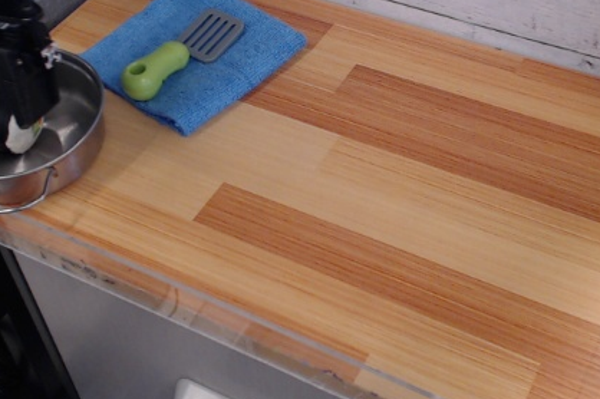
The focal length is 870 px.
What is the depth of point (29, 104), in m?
0.427
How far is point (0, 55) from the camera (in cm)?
40.7
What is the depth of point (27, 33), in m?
0.408
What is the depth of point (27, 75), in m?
0.418
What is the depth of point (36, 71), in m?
0.422
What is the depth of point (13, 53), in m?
0.406
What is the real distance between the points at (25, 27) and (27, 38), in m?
0.005
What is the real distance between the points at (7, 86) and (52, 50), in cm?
2.9
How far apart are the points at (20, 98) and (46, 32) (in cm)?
3.4
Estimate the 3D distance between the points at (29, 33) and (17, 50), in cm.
1.0
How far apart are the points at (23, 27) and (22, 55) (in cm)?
1.3
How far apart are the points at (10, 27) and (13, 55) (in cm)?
1.5
